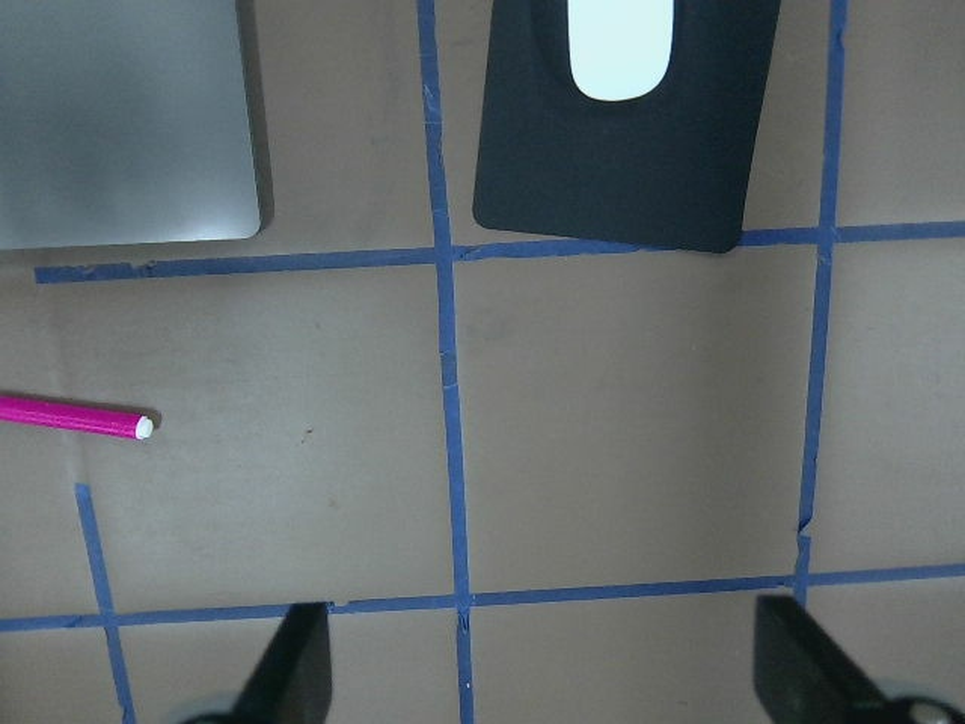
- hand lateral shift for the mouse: Right by 65 mm.
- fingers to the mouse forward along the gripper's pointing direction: 260 mm.
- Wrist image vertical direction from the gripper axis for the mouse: Up.
